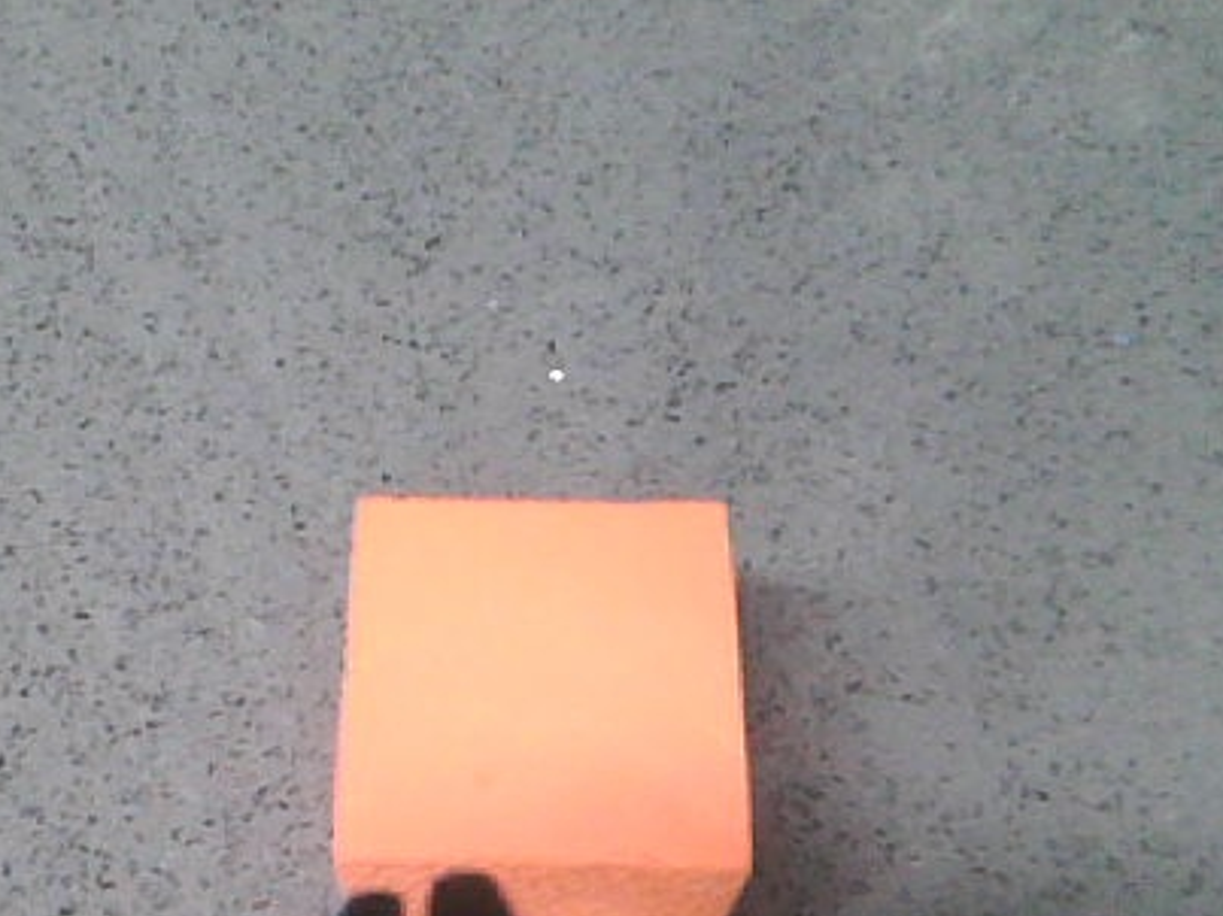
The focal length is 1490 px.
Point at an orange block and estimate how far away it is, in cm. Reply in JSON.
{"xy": [541, 732], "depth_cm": 22.3}
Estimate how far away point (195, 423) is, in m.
0.325
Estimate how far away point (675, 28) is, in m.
0.378
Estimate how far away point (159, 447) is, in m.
0.322
